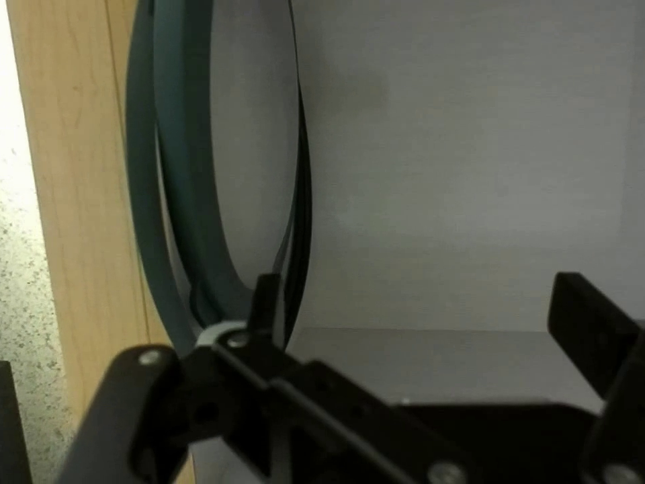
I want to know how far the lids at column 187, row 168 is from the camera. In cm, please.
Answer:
Maybe 18.2 cm.
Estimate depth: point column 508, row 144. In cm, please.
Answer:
It's 44.8 cm away.
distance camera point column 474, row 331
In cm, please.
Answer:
Depth: 48.1 cm.
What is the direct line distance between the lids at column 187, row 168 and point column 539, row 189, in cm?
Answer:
The distance is about 36.9 cm.
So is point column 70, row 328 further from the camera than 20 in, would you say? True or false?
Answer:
false
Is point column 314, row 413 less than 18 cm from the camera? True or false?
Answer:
true
